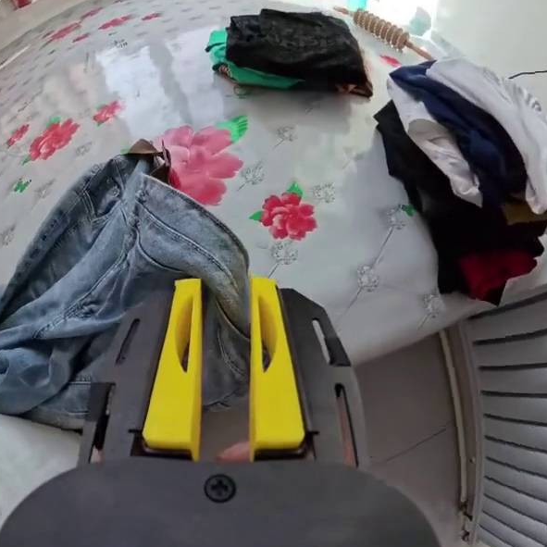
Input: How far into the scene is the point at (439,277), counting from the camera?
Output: 41 centimeters from the camera.
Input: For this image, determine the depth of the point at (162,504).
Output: Roughly 4 centimeters from the viewpoint.
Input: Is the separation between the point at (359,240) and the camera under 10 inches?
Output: nope
